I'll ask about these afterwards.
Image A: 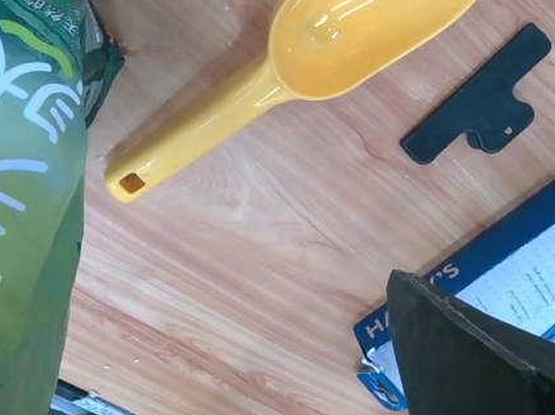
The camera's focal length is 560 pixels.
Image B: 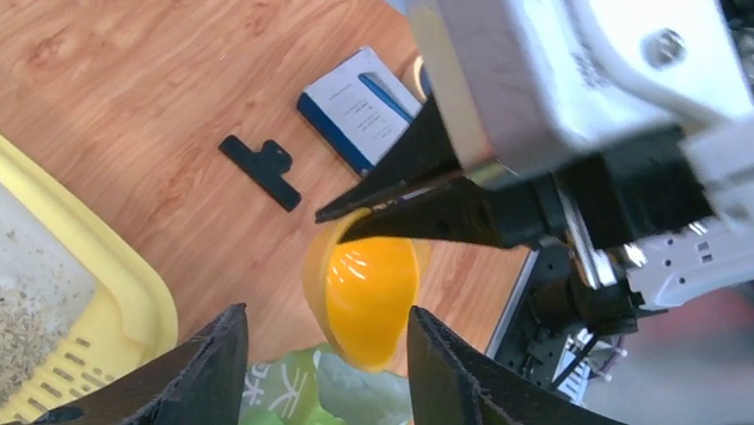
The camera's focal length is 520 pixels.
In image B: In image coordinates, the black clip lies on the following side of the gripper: left.
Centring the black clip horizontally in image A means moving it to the left.
